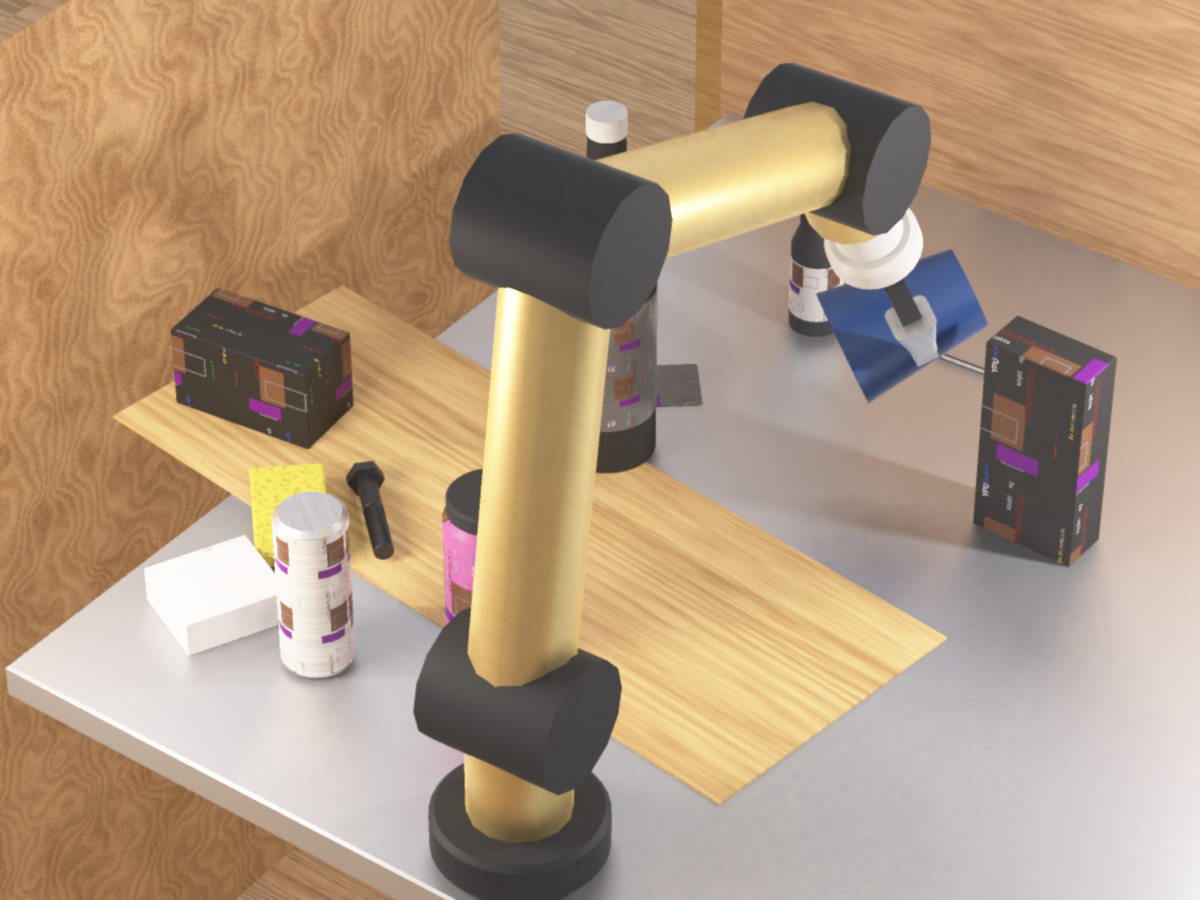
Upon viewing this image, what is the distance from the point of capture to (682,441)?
298.7 cm

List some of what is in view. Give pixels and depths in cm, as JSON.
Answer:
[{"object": "can", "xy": [314, 584], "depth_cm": 270.9}, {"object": "cup", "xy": [875, 334], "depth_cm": 285.0}]

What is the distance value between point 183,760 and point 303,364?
1.236 feet

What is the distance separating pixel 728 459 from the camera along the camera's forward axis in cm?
296.9

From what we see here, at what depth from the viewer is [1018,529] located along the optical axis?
2.879 meters

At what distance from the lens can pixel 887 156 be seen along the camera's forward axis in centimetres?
264.4

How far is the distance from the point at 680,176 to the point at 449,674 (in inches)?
14.18

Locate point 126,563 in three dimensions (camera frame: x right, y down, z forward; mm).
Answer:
(-407, 98, 3337)

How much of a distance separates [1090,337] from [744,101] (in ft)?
1.386

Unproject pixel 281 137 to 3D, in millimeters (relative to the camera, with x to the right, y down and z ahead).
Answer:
(-270, -265, 3294)

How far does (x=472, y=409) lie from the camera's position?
301.7 centimetres

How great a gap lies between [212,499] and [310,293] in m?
0.201

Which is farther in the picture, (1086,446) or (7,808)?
(7,808)

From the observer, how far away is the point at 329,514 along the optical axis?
270.0 cm

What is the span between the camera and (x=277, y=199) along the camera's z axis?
332.3 cm

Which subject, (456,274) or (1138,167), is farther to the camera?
(456,274)

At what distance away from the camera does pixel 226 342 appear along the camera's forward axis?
2.965 m
